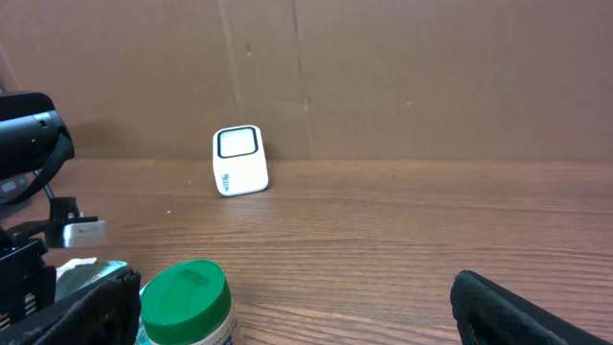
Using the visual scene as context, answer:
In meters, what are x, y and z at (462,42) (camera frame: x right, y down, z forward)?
(0.256, -0.207, 0.497)

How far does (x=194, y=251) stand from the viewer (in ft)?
1.359

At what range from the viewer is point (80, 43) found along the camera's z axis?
0.700m

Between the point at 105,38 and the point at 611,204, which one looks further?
the point at 105,38

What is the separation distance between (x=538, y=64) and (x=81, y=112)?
0.987 m

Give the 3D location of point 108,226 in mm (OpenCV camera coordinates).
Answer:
(-312, 89, 494)

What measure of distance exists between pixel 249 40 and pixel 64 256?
0.460 metres

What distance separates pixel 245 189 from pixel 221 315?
318 mm

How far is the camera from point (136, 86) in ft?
2.306

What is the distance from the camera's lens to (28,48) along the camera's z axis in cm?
75.4

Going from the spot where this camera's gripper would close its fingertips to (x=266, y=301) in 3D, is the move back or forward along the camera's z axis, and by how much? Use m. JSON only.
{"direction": "forward", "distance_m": 0.231}

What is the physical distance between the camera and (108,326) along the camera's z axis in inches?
3.17

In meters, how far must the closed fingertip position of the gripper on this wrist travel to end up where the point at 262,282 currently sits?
0.275

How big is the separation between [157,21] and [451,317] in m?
0.698

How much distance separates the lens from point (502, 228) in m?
0.390

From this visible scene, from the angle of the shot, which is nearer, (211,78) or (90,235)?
(90,235)

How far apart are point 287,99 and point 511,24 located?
0.388 m

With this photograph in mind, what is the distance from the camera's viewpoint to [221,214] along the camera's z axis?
0.494m

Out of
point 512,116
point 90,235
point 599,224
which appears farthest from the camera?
point 512,116

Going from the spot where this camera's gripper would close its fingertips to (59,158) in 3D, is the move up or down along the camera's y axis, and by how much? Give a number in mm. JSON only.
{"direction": "up", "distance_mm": 46}

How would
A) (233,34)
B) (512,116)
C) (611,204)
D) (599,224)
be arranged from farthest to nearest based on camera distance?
(233,34)
(512,116)
(611,204)
(599,224)

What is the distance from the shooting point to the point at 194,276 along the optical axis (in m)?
0.251

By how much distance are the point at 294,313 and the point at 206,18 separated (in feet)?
1.789

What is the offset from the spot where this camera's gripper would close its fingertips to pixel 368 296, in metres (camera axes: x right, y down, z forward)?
(0.066, 0.094, 0.222)

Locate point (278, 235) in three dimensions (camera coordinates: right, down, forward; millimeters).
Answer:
(-35, 88, 428)

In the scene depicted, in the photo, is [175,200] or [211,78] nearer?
[175,200]

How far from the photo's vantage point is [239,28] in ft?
1.901
